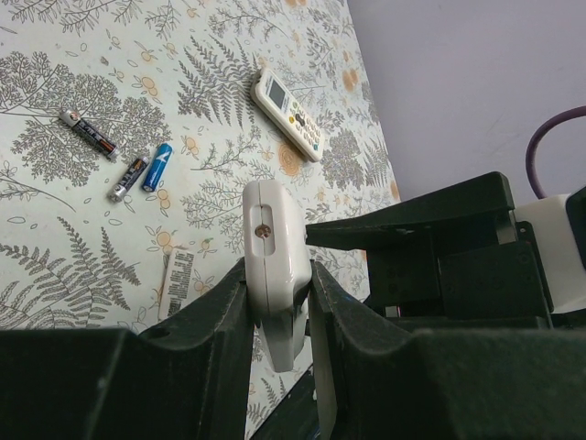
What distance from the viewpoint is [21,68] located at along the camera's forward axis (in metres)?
0.225

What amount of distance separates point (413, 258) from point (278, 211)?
0.132 m

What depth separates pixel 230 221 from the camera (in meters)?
0.349

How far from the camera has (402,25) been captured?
0.716 meters

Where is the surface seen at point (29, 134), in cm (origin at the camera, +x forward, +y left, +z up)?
(22.2, 16.0, 5.6)

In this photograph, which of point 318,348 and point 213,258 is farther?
point 213,258

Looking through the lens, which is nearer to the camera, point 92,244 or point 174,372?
point 174,372

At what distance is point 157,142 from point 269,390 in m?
0.254

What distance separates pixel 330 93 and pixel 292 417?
465mm

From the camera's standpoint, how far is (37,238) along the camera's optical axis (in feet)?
0.708

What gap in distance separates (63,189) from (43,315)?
8.0 cm

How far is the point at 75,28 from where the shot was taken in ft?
0.844

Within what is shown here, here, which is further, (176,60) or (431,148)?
(431,148)

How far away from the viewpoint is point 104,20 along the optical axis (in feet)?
0.908

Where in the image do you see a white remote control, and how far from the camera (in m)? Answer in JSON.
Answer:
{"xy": [271, 243], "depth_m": 0.114}

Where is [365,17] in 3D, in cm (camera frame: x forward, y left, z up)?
(74.8, -16.8, 43.1)

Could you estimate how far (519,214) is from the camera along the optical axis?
191 mm

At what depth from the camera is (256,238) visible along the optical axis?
0.114 meters
